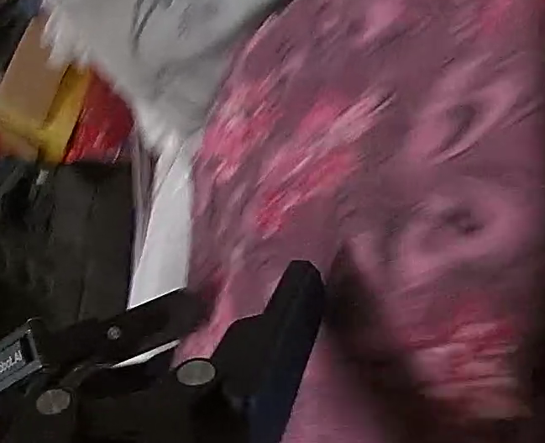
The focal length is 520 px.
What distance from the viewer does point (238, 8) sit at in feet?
1.042

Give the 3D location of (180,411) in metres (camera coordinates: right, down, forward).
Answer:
(-0.016, 0.030, 0.078)

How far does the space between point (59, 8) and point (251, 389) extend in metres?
0.479

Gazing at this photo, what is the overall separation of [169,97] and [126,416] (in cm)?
39.3

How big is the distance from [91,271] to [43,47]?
58.5 centimetres

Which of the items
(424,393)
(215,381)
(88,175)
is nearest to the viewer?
(215,381)

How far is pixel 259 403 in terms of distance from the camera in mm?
85

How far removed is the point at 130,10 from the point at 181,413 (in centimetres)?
38.1

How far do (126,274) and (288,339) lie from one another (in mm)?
770

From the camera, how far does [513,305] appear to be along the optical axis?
0.311 feet

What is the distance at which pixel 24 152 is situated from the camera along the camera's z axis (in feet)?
3.728

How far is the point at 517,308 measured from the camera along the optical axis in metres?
0.094

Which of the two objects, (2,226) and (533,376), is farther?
(2,226)

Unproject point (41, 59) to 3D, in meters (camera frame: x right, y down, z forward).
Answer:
(-0.555, -0.333, 1.079)

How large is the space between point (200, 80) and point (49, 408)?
349mm

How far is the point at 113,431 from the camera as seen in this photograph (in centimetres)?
8.0

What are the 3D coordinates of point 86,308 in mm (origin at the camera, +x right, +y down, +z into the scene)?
(-299, 142, 776)

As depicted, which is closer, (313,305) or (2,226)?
(313,305)

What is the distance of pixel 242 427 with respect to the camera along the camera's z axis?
0.081m

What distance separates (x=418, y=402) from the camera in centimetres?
10.7

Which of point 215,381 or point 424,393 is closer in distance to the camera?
point 215,381

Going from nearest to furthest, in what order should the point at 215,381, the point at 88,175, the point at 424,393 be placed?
the point at 215,381
the point at 424,393
the point at 88,175

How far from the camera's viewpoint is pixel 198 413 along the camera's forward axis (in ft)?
0.265
